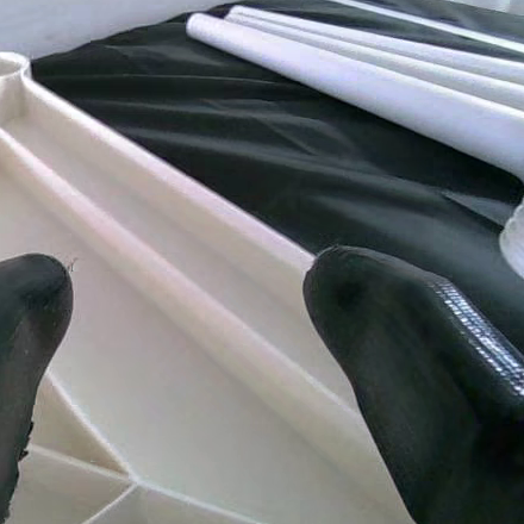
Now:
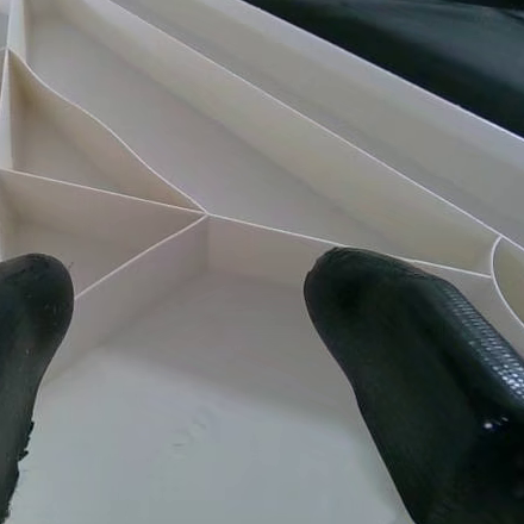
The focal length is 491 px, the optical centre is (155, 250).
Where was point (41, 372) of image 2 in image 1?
on the gripper
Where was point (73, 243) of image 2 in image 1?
hidden
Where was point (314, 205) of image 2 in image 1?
[291, 428]
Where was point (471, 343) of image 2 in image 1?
on the gripper
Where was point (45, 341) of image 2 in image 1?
on the gripper
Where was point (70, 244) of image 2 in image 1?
hidden
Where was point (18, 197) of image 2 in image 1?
out of view
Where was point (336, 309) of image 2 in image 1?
on the gripper
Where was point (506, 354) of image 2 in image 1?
on the gripper
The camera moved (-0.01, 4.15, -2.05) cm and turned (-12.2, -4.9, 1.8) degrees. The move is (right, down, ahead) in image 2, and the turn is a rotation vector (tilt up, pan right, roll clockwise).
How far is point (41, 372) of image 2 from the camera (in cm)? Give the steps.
Same point in image 1: it moves with the camera, so can't triangulate
Depth ≈ 9.0 cm
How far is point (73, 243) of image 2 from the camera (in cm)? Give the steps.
Same point in image 1: hidden, so can't triangulate
Depth ≈ 19.4 cm
